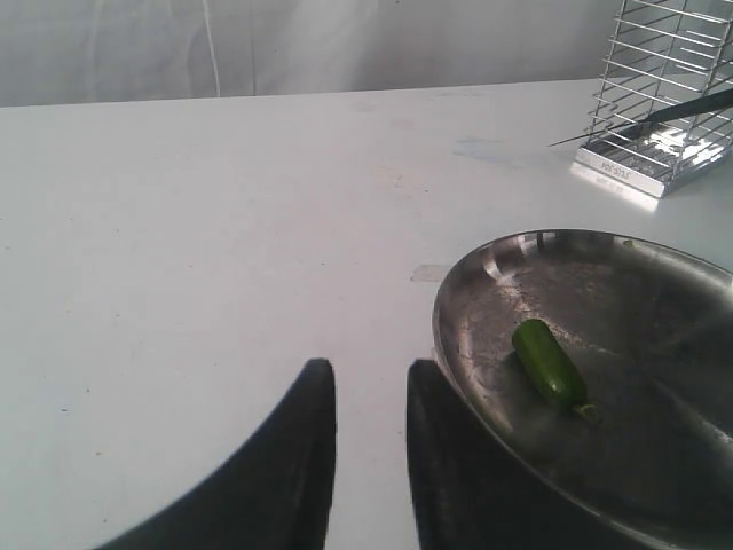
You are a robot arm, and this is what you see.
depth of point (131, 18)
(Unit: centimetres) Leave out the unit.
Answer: 68.9
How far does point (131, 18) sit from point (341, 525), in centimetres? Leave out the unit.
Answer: 65.3
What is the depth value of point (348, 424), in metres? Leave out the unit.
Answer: 0.297
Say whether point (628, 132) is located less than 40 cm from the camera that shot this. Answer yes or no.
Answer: No.
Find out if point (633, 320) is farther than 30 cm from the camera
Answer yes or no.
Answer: Yes.
